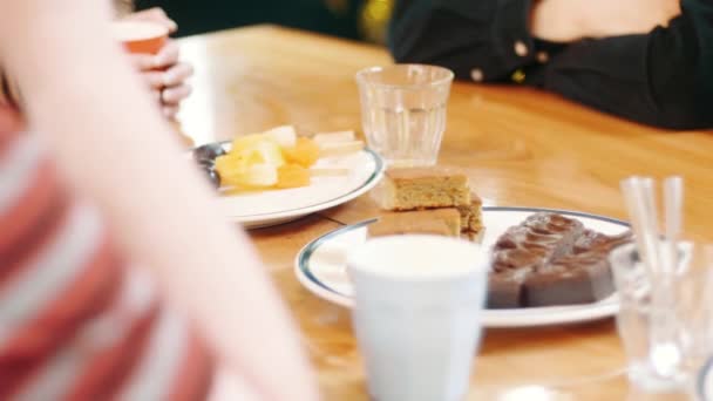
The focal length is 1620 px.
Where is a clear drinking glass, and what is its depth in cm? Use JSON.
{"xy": [405, 111], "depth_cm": 146.7}
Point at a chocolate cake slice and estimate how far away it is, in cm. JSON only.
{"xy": [551, 264], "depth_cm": 110.6}
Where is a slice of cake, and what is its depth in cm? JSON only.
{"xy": [422, 189], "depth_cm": 121.5}
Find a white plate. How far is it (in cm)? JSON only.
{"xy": [495, 222], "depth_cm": 124.6}
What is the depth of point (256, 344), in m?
0.856
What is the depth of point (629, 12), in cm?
167.9
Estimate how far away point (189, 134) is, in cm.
161.4
